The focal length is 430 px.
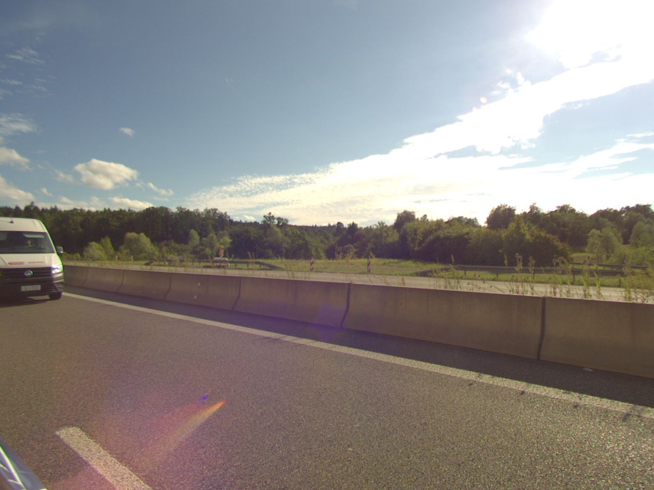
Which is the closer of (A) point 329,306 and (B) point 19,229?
(A) point 329,306

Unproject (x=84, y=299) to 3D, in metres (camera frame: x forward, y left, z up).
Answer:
(13.97, 7.70, -1.68)

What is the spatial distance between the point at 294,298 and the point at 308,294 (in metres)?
0.45

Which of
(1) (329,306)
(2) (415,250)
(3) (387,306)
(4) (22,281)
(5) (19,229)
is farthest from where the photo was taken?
(2) (415,250)

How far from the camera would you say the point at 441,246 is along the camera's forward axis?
46589 mm

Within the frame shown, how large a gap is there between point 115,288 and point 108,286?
2.56 feet

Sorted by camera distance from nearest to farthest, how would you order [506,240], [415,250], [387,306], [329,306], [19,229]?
1. [387,306]
2. [329,306]
3. [19,229]
4. [506,240]
5. [415,250]

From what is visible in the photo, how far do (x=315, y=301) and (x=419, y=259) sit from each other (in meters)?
48.0

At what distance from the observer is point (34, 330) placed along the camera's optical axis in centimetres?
847

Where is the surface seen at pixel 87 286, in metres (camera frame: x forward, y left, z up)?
(17.22, 9.37, -1.59)

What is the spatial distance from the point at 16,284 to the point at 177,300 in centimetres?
525

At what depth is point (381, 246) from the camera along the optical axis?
69.0 metres

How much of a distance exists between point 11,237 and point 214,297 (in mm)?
8373

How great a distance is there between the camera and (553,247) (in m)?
34.9

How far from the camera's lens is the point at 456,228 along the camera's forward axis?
4959 centimetres

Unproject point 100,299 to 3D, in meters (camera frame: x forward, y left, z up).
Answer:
(13.65, 7.05, -1.66)

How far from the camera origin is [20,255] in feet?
45.7

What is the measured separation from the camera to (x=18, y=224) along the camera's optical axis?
49.8ft

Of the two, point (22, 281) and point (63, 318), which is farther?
point (22, 281)

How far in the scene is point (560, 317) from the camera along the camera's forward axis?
18.2ft

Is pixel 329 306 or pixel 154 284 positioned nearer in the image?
pixel 329 306

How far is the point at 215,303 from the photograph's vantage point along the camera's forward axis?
11.0 m

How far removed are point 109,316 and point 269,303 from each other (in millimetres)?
3800
